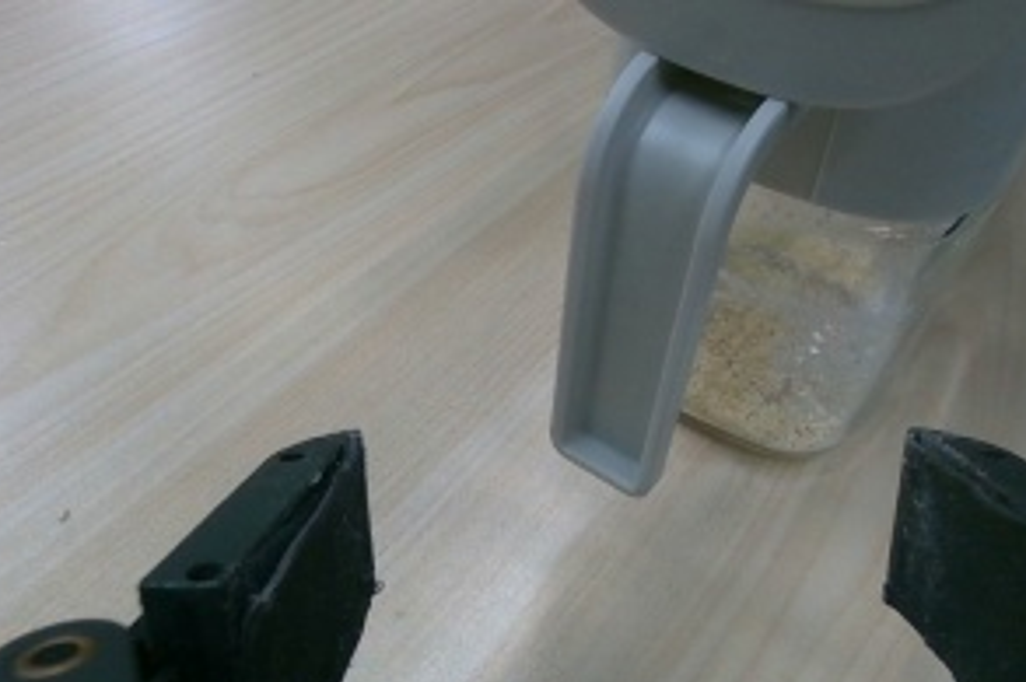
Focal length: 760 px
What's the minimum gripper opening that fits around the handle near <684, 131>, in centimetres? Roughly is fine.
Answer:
2 centimetres
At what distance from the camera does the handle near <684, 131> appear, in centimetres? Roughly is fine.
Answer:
10 centimetres
